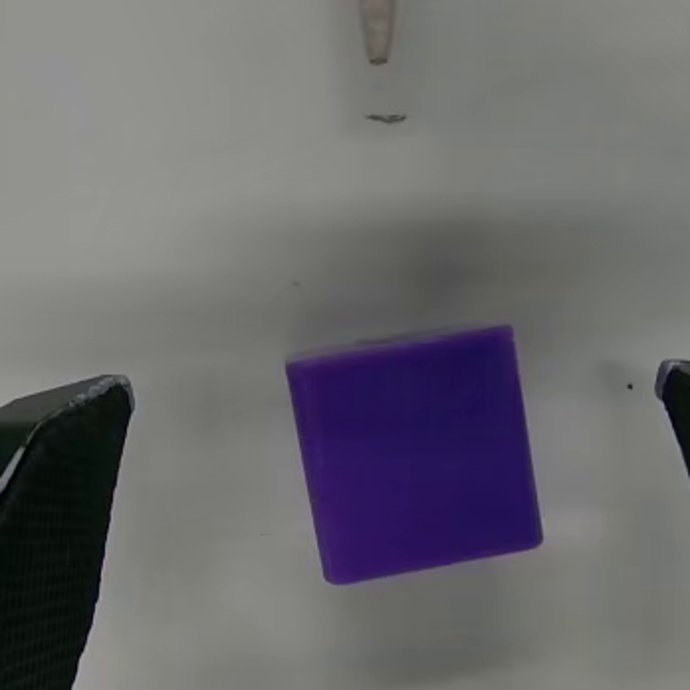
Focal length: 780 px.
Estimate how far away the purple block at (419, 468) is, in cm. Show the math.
Real span ≈ 2.9 cm
Edges: (397, 339), (437, 566)
Span in the image = sqrt((437 - 397)^2 + (566 - 339)^2) = 230 px
Distance from the camera = focal length * real span / span in the image = 780 * 2.9 / 230 = 9.8 cm
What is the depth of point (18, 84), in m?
0.122
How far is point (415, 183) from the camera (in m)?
0.124
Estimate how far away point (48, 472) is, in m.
0.074
